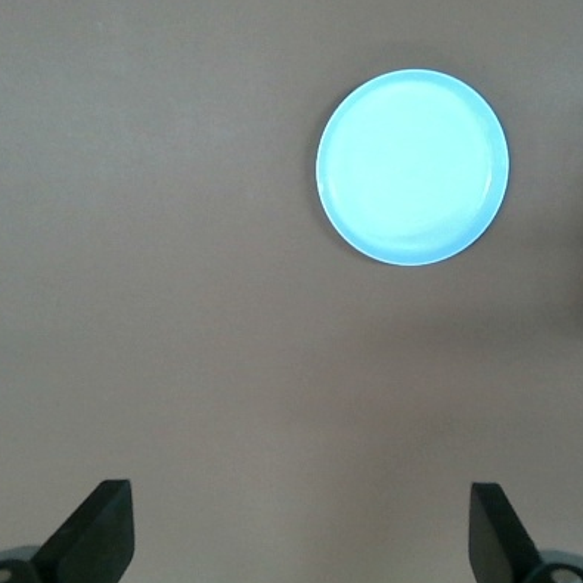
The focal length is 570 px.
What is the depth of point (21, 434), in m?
0.631
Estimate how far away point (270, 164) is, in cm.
56.9
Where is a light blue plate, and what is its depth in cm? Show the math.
Pixel: (412, 163)
Edge pixels: (413, 70), (413, 264)
Size in pixels = 264 − 70 = 194 px
True size ≈ 18.6 cm
Distance = focal length × true size / size in pixels = 570 × 18.6 / 194 = 54.6 cm
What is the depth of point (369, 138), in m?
0.561
